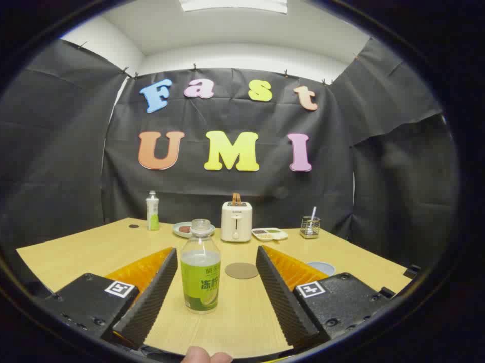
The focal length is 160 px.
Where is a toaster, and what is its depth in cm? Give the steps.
Location: (236, 221)
Edge pixels: (221, 218), (252, 218)
Apparent size = 252 − 221 = 31 px
True size ≈ 12.1 cm
Distance from the camera = focal length × true size ÷ apparent size = 160 × 12.1 ÷ 31 = 62.5 cm
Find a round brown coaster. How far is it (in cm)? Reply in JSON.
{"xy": [241, 270], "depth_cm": 36.4}
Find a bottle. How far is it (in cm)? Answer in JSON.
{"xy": [200, 267], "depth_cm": 17.8}
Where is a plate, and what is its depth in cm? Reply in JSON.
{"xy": [178, 232], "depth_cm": 64.4}
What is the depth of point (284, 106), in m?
0.96
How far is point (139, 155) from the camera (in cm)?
92.6
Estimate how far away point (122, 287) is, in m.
0.06
